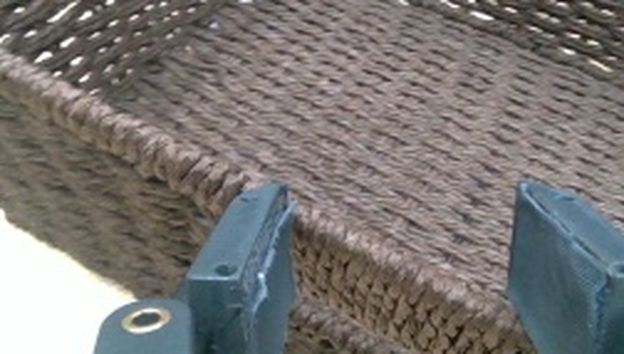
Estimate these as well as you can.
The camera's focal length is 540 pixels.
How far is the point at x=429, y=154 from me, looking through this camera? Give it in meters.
0.282 meters.
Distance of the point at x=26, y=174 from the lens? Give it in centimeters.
Roughly 20.3 centimeters from the viewpoint.
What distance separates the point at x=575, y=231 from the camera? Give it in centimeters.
Roughly 8.0 centimeters.
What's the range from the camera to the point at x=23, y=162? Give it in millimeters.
About 195 millimeters.
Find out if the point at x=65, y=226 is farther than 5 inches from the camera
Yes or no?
yes
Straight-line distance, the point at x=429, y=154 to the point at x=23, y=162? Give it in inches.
Around 7.3 inches.
